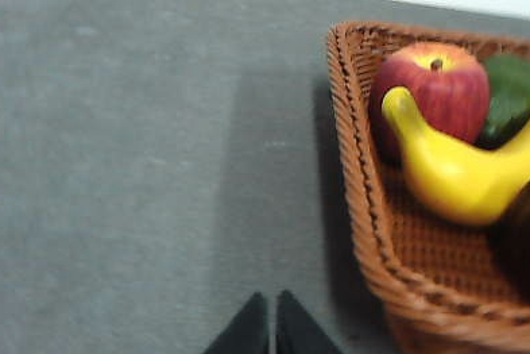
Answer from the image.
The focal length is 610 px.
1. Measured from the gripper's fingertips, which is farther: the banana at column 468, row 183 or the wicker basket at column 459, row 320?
banana
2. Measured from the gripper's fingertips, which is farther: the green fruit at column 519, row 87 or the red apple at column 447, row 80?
green fruit
